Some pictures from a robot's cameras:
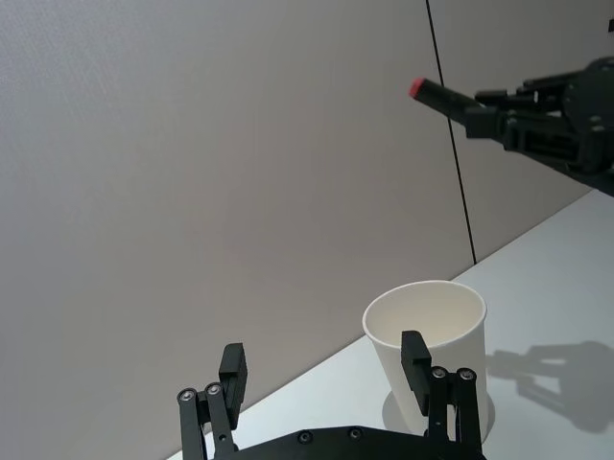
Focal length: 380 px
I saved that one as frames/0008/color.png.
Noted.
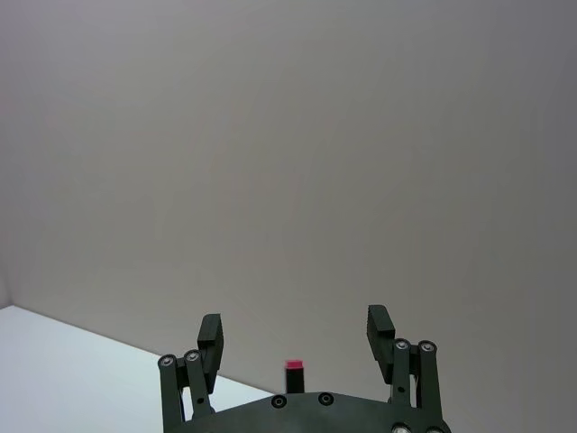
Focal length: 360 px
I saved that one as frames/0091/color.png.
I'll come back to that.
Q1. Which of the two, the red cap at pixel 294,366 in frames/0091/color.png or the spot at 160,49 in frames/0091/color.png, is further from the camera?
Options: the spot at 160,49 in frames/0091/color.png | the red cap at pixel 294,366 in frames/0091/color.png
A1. the spot at 160,49 in frames/0091/color.png

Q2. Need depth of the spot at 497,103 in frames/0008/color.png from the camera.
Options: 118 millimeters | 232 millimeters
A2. 232 millimeters

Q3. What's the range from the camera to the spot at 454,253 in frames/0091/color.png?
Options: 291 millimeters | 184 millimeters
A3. 291 millimeters

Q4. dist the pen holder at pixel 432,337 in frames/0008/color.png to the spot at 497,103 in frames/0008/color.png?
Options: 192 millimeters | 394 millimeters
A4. 192 millimeters

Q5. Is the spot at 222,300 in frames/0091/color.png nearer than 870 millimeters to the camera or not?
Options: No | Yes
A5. Yes

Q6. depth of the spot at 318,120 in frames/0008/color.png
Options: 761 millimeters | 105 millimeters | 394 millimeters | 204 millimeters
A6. 394 millimeters

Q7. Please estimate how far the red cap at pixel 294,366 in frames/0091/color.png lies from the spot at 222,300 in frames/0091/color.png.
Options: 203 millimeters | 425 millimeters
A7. 203 millimeters

